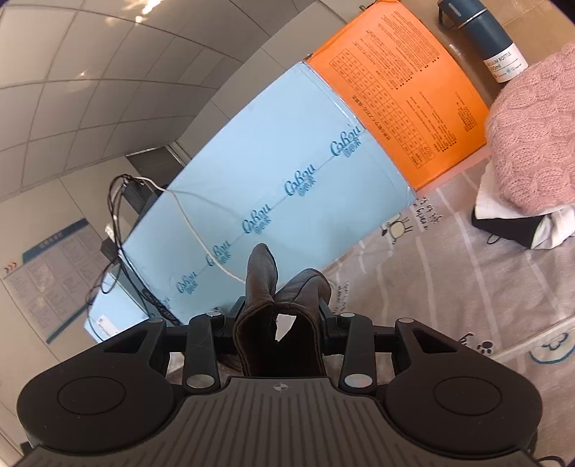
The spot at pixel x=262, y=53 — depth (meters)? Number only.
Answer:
3.26
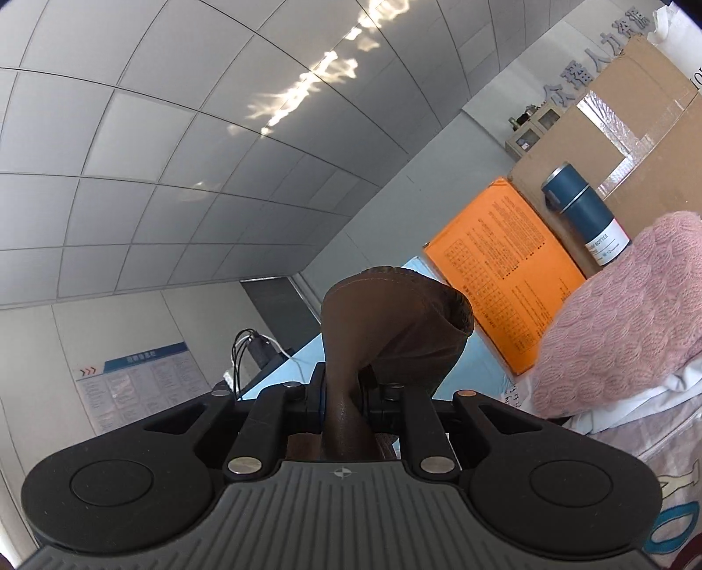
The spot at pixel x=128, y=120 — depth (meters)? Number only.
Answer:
1.36
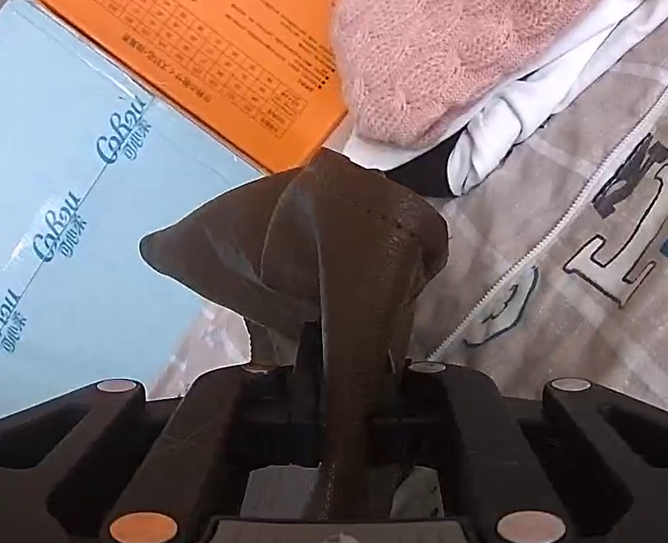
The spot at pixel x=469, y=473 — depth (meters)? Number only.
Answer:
0.07
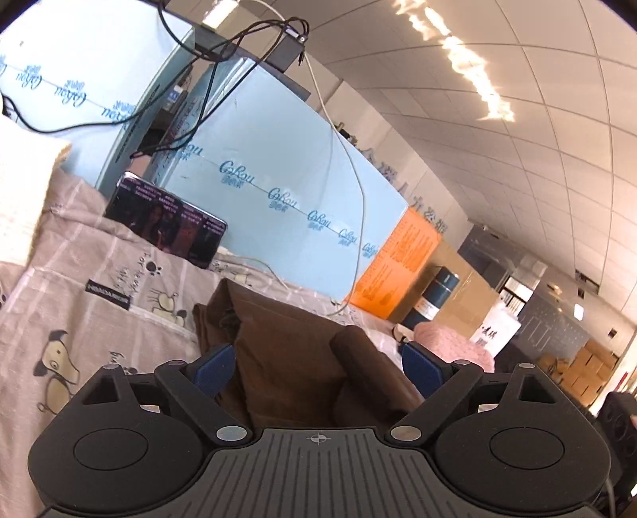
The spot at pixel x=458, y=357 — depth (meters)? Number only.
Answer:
0.56
